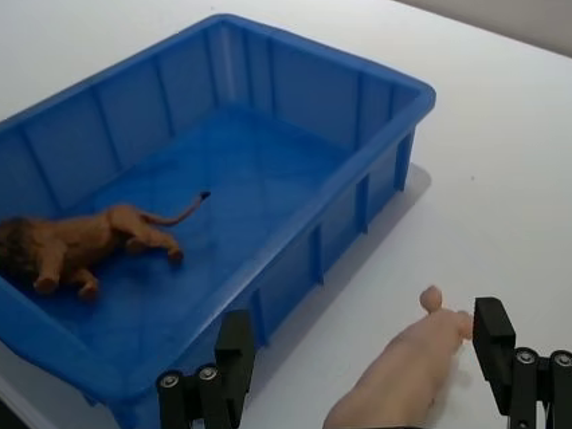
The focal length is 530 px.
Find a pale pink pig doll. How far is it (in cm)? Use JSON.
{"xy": [399, 385], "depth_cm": 20.7}
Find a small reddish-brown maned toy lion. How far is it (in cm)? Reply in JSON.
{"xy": [50, 254], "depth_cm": 26.6}
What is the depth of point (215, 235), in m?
0.322
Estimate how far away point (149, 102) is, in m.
0.352
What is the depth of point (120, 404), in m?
0.175
